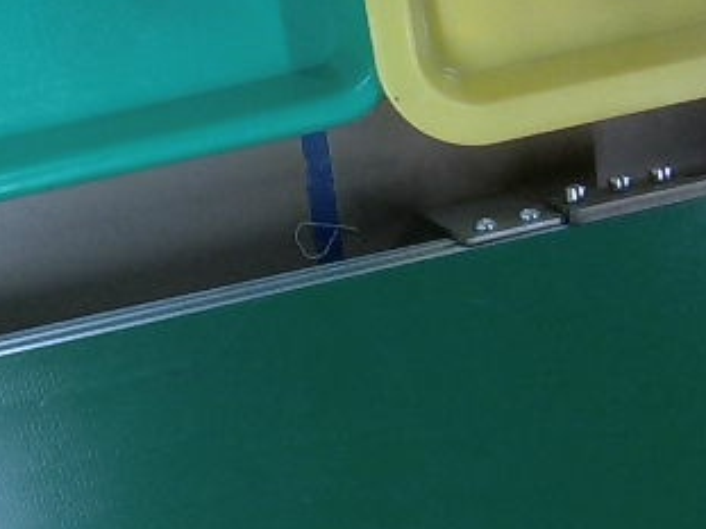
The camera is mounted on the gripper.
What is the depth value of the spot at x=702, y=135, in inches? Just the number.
16.8

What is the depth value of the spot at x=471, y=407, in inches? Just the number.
14.3

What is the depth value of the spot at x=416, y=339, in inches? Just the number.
14.0

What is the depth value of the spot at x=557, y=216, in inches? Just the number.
14.0

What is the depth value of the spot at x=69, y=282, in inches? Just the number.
15.9

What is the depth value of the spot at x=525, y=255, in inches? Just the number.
13.9

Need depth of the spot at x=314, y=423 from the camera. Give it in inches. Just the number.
14.0

